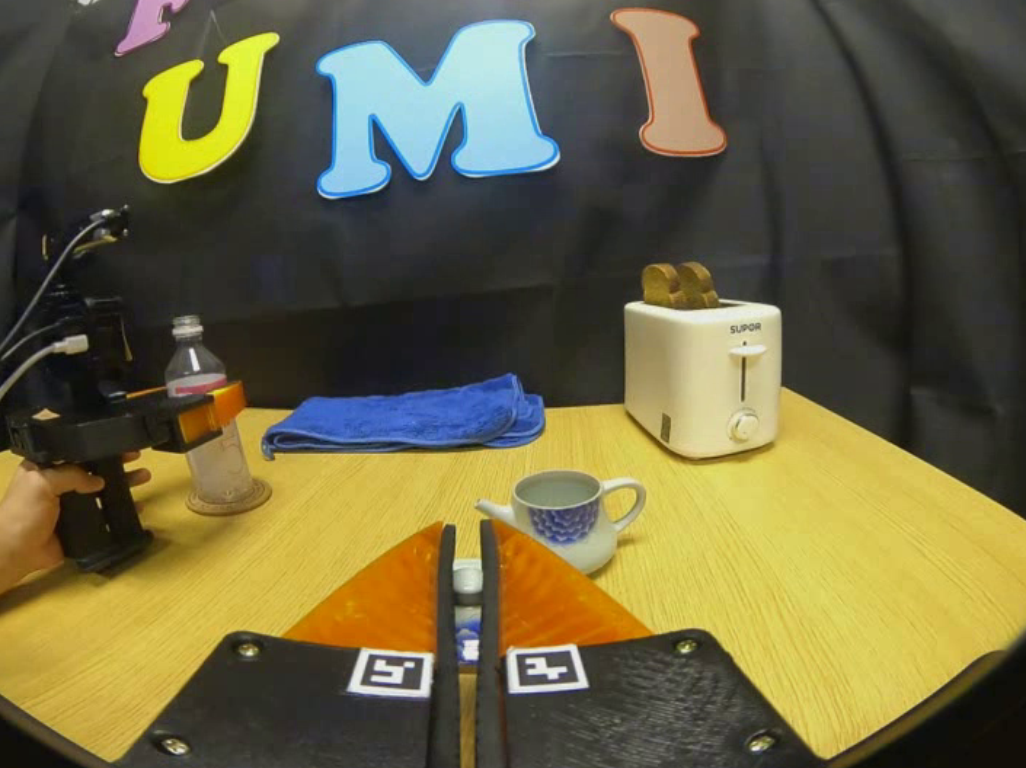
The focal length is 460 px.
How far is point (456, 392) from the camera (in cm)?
63.0
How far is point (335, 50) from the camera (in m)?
0.627
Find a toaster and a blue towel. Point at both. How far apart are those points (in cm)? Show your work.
Toaster: pixel (702, 354), depth ~ 38.5 cm
Blue towel: pixel (469, 416), depth ~ 56.3 cm
Offset in the image plane ~ 23.3 cm
Depth offset = 56.3 - 38.5 = 17.8 cm
Distance = sqrt(offset in the image plane**2 + depth offset**2) = sqrt(23.3**2 + 17.8**2) = 29.3 cm
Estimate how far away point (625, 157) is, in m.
0.598
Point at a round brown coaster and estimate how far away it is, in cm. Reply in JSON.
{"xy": [262, 489], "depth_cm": 41.5}
